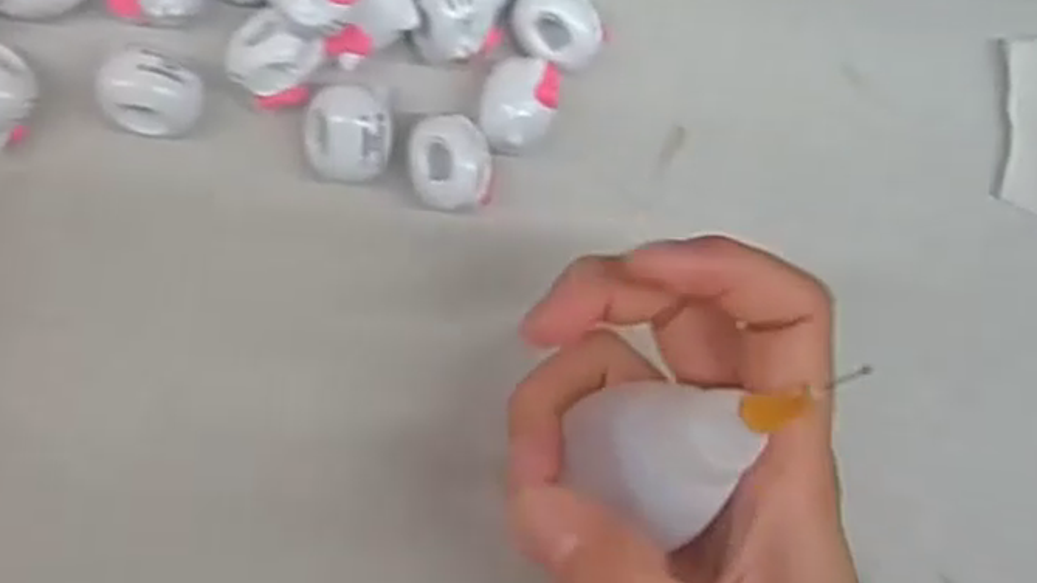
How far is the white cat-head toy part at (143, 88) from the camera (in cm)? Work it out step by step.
Edge pixels: (95, 93), (206, 93)
Actual span ≈ 2.8 cm
Span in the image = 206 - 95 = 111 px
Focal length ≈ 1070 px
Depth = focal length * actual span / span in the image = 1070 * 2.8 / 111 = 27.0 cm
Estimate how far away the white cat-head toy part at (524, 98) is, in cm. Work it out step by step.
Edge pixels: (516, 55), (516, 153)
Actual span ≈ 2.6 cm
Span in the image = 153 - 55 = 98 px
Depth = focal length * actual span / span in the image = 1070 * 2.6 / 98 = 28.4 cm
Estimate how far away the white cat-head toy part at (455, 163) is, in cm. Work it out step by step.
Edge pixels: (449, 114), (449, 212)
Actual span ≈ 2.6 cm
Span in the image = 212 - 114 = 98 px
Depth = focal length * actual span / span in the image = 1070 * 2.6 / 98 = 28.4 cm
